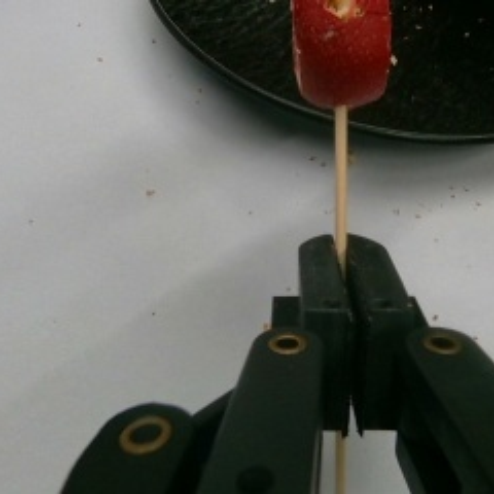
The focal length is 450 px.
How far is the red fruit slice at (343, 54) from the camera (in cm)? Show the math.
Actual size ≈ 1.8 cm
Opposite edges: (295, 54), (390, 54)
Apparent size = 390 − 295 = 95 px
Depth = focal length × actual size / apparent size = 450 × 1.8 / 95 = 8.5 cm
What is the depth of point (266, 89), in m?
0.14
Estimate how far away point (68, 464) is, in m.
0.11
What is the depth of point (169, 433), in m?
0.06
